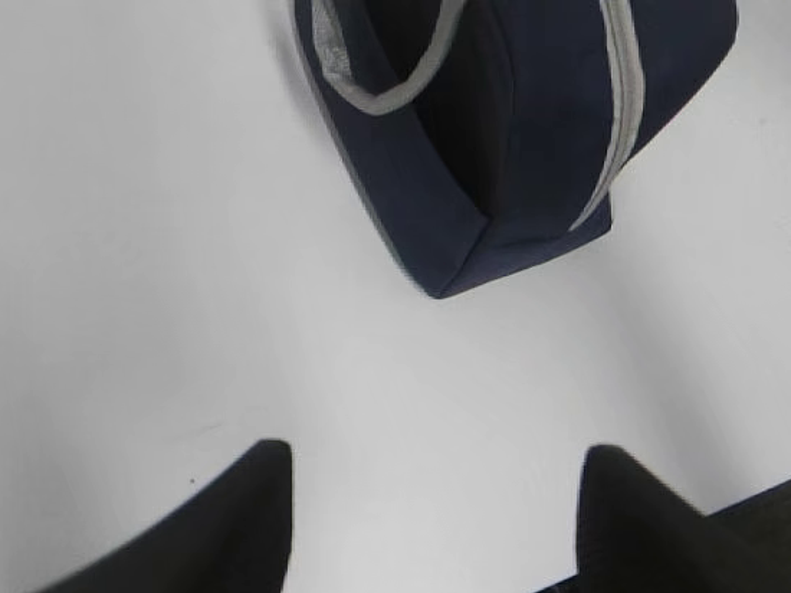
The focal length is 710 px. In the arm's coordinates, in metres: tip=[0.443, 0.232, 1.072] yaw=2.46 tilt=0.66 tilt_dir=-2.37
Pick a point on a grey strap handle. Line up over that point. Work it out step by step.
Grey strap handle: at (378, 104)
Going straight down, the gripper lands at: (384, 525)
Error right in the image ~ -0.013 m
Error up in the image ~ 0.234 m
Image right, in the arm's axes = (cos(yaw), sin(yaw)) = (cos(2.46), sin(2.46)) = (-0.777, 0.630)
Image up, in the arm's axes = (-sin(yaw), cos(yaw)) = (-0.630, -0.777)
Move = error right * image right + error up * image up = -0.013 * (-0.777, 0.630) + 0.234 * (-0.630, -0.777) = (-0.137, -0.190) m
New position = tip + move = (0.443, 0.232) + (-0.137, -0.190) = (0.306, 0.042) m
Distance to move = sqrt((-0.137)**2 + (-0.190)**2) = 0.234 m
Lined up before the move (within 0.02 m)? 0.234 >= 0.02, so no
